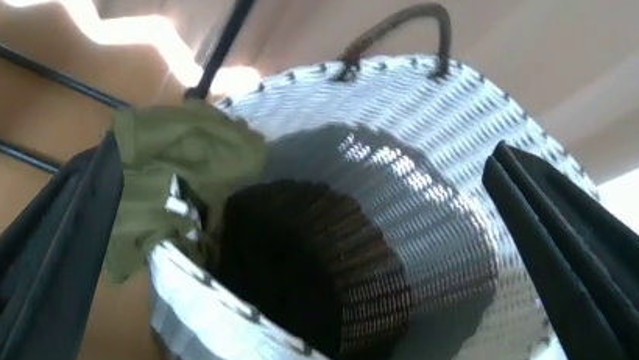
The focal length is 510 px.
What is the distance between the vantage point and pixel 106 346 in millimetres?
681

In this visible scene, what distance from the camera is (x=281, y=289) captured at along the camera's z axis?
2.723ft

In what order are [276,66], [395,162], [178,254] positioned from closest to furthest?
1. [178,254]
2. [395,162]
3. [276,66]

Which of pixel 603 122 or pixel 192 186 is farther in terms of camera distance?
pixel 603 122

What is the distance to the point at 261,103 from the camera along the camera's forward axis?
0.46m

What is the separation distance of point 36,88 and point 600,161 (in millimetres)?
987

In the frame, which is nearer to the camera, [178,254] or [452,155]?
[178,254]

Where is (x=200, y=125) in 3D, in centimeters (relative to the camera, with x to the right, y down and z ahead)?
(-8.1, -3.7, 33.7)

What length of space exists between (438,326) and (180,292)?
1.396 ft

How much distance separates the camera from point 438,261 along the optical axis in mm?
749

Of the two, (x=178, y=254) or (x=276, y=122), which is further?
(x=276, y=122)

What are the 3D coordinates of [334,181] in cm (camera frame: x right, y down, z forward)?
(2.1, 0.3, 79.1)

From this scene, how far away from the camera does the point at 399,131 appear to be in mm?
668

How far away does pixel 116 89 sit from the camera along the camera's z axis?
826 millimetres

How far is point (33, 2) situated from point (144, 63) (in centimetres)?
20.8

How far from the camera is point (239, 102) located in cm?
43.3

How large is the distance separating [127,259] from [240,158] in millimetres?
112

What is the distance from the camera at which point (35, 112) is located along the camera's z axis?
74.3cm

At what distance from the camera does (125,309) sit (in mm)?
709

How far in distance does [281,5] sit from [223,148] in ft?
2.03

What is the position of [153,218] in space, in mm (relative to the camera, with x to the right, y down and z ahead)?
(-112, 26, 334)

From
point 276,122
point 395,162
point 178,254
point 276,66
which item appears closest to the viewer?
point 178,254

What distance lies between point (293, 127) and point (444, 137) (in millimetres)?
202
